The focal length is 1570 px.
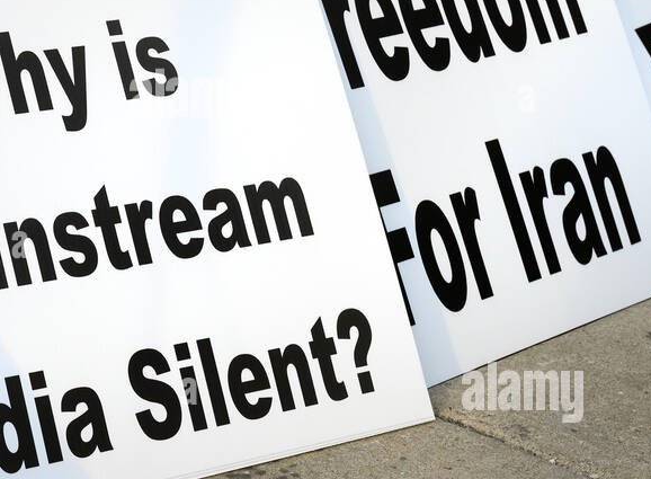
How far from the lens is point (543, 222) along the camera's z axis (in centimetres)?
315

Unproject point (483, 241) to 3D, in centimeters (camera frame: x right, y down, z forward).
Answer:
(30, 0, 304)

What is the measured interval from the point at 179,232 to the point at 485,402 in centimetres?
67

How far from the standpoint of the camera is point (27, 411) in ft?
7.85

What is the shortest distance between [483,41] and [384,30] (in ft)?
0.90

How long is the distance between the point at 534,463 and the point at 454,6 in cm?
97

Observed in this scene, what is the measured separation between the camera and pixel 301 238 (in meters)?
2.70

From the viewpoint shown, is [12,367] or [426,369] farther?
[426,369]

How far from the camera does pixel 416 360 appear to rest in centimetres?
275

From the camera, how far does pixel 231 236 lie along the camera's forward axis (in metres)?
2.64

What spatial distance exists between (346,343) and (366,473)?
0.75 feet

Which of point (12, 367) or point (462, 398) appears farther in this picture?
point (462, 398)

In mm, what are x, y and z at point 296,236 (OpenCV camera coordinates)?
(-49, -6, 2693)

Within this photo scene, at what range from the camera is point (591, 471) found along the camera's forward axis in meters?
2.66

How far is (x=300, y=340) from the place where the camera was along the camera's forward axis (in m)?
2.65

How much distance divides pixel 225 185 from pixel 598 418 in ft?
2.57

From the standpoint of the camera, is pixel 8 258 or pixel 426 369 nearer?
pixel 8 258

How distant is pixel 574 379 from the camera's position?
2964 mm

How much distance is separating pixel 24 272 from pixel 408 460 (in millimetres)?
714

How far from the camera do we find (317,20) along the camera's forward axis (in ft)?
9.19

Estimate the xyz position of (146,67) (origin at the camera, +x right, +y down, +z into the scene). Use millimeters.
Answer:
(-301, -291, 2632)
